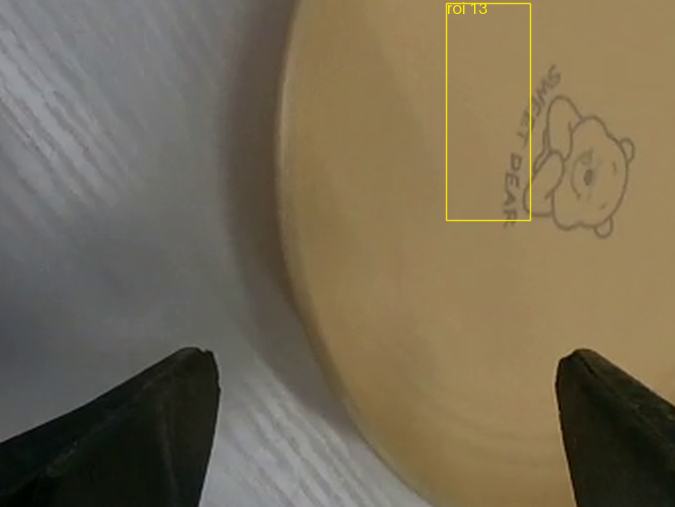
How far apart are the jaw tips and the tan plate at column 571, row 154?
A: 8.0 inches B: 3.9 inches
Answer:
B
